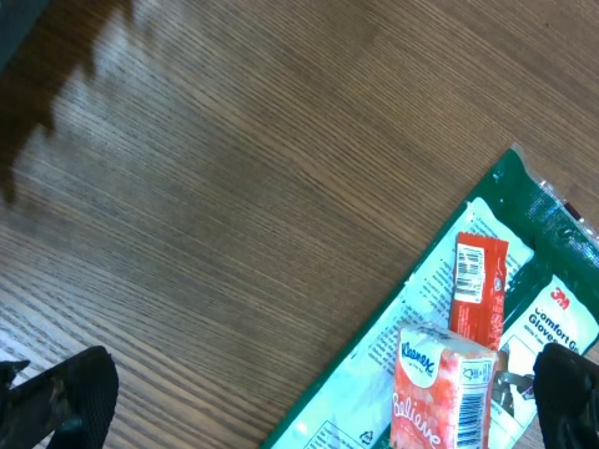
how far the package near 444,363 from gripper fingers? 0.113 meters.
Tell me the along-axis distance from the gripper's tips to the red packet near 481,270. 0.125 meters.
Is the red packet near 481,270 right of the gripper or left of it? Right.
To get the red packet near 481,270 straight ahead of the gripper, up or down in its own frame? Down.
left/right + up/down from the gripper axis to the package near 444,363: Right: 0.055 meters, then down: 0.069 meters.
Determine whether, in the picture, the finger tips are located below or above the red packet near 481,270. Below.
